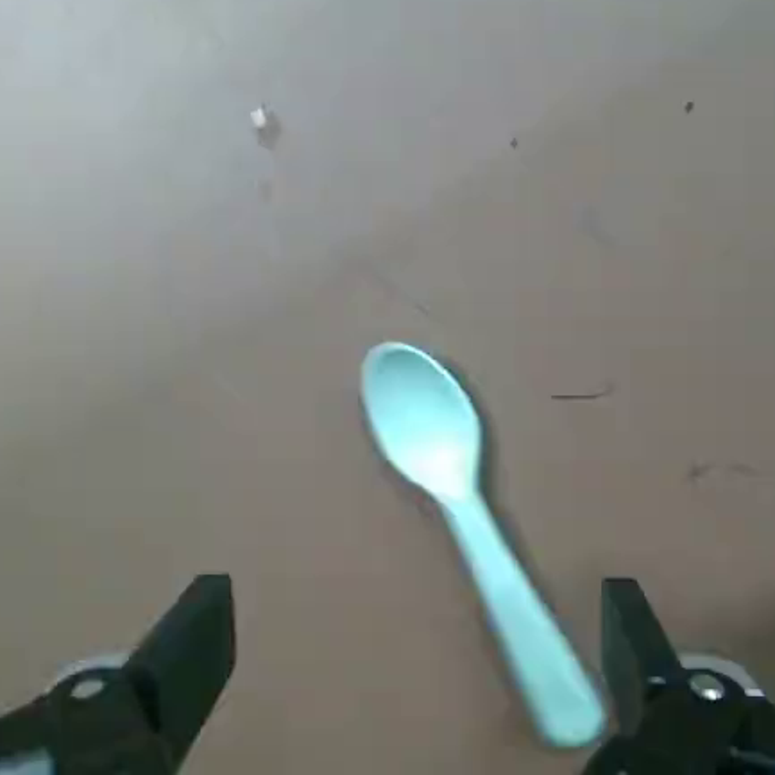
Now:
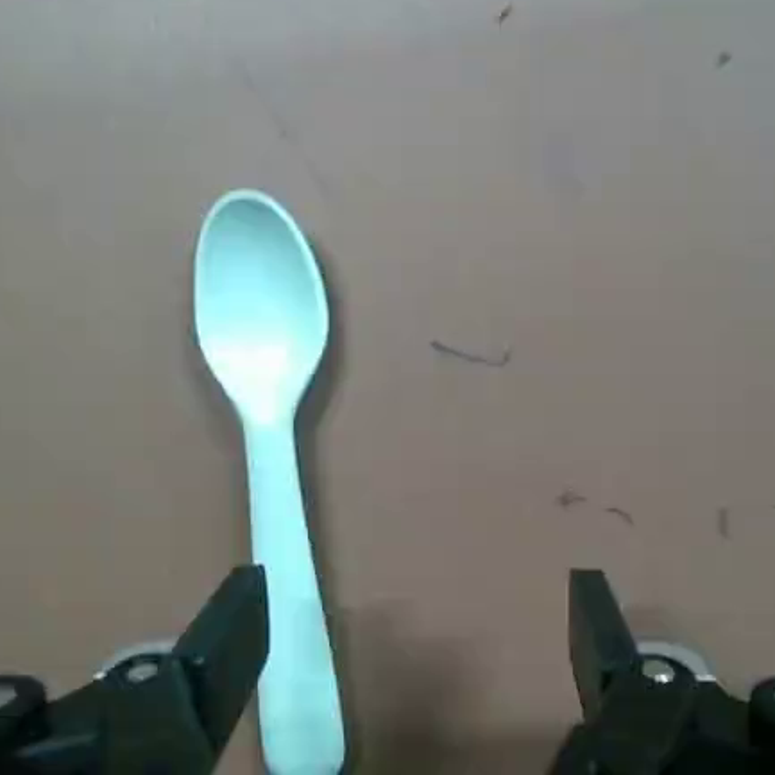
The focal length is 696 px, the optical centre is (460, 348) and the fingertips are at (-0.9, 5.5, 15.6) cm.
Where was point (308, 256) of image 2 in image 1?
[442, 371]
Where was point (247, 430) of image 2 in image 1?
[448, 509]
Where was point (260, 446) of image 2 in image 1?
[461, 517]
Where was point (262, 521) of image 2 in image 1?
[480, 567]
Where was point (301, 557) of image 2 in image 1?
[518, 581]
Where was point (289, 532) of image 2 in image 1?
[503, 570]
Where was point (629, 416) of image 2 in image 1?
[719, 393]
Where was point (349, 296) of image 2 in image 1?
[482, 386]
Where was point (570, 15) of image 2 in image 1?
[562, 123]
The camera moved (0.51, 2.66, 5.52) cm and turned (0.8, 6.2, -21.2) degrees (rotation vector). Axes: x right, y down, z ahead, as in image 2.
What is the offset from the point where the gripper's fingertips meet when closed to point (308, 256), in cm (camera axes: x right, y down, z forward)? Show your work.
In image 1: (442, 371)
Lens distortion: small
Corrected for the turn = (442, 371) rotated by (-0.8, -6.2, 21.2) degrees = (359, 359)
Parallax in y = 359 − 256 = 103 px
Pixels from centre = 359 − 348 = 11 px
Depth = (focal length × move down − pixels from centre × move ahead) ÷ parallax = (696 × 2.66 − 11 × 5.52) ÷ 103 = (1851.36 − 60.72) ÷ 103 = 1790.64 ÷ 103 = 17.4 cm
Right of the camera = (x − centre x) × depth ÷ focal length = (308 − 460) × 17.4 ÷ 696 = -3.8 cm
Down from the camera = (y − centre y) × depth ÷ focal length = (256 − 348) × 17.4 ÷ 696 = -2.3 cm
Offset = (right, down, depth) − fingertips = (-3.8, -2.3, 17.4) − (-0.9, 5.5, 15.6) = (-2.9, -7.8, 1.8) cm
Between the fingers? no
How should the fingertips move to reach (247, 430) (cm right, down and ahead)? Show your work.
In image 1: (448, 509)
Lens distortion: small
Corrected for the turn = (448, 509) rotated by (-0.8, -6.2, 21.2) degrees = (313, 492)
Parallax in x = 313 − 247 = 66 px
Pixels from centre = 313 − 460 = -147 px
Depth = (focal length × move right − pixels from centre × move ahead) ÷ parallax = (696 × 0.51 − (-147) × 5.52) ÷ 66 = (354.96 − (-811.44)) ÷ 66 = 1166.4 ÷ 66 = 17.7 cm
Right of the camera = (x − centre x) × depth ÷ focal length = (247 − 460) × 17.7 ÷ 696 = -5.4 cm
Down from the camera = (y − centre y) × depth ÷ focal length = (430 − 348) × 17.7 ÷ 696 = 2.1 cm
Offset = (right, down, depth) − fingertips = (-5.4, 2.1, 17.7) − (-0.9, 5.5, 15.6) = (-4.5, -3.4, 2.1) cm
Between the fingers? no
